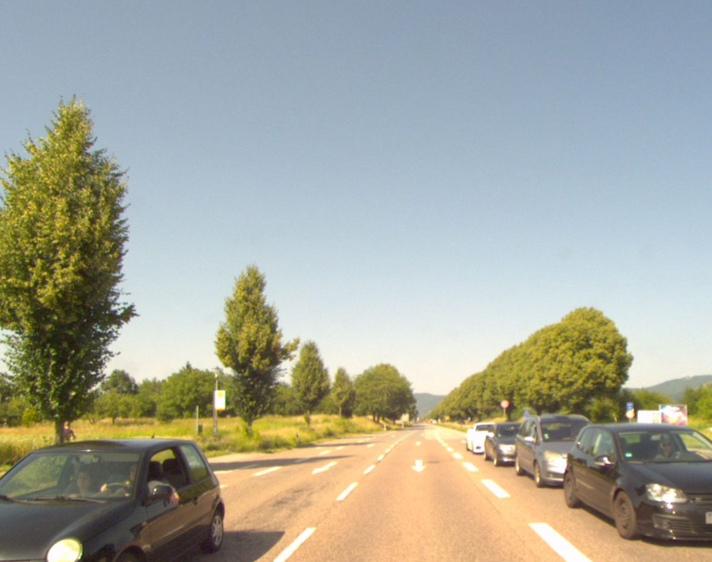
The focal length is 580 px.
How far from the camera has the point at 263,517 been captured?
9871mm

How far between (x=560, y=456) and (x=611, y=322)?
68.3 m

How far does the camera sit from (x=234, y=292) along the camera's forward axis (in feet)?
123

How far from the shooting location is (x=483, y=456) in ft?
77.5

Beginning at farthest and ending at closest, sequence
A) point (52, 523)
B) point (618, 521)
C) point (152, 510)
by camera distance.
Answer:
point (618, 521) → point (152, 510) → point (52, 523)

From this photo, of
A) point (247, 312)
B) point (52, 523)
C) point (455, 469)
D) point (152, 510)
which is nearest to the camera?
point (52, 523)

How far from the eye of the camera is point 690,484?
6101mm

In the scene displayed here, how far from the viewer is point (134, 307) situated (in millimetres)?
20323

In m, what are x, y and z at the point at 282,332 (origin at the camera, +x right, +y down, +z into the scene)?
(-4.49, 3.31, 37.20)

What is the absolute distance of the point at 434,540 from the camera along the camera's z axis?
7271 millimetres

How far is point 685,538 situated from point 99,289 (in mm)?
16613

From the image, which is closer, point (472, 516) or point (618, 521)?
point (618, 521)

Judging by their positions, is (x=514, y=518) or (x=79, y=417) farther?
(x=79, y=417)

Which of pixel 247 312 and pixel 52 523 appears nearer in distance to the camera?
pixel 52 523

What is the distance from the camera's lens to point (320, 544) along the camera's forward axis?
733 centimetres

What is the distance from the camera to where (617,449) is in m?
7.40

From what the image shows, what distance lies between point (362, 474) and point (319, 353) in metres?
41.3

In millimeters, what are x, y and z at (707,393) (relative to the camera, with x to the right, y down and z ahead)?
(47888, 14595, 72658)

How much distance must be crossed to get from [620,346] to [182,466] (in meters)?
74.2

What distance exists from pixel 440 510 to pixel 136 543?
20.7 ft

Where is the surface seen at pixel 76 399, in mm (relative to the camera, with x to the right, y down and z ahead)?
(-8019, 3475, 17200)

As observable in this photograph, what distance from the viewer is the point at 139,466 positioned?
562 cm

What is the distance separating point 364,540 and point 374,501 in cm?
382
